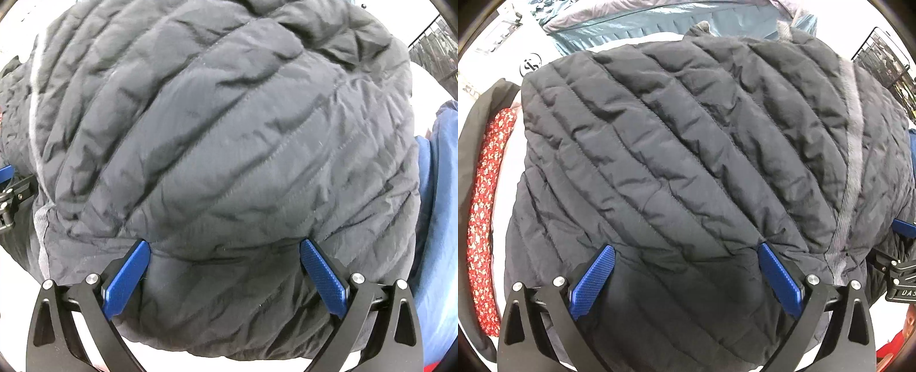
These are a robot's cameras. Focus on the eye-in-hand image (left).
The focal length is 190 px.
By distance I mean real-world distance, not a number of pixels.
direct distance the point at [226, 129]–the point at [293, 80]: 5.5 centimetres
the point at [293, 80] z distance from camera: 9.9 centimetres
viewer distance to the point at [249, 152]: 10.2 centimetres
real distance the point at [252, 287] to the point at [290, 188]: 6.9 centimetres
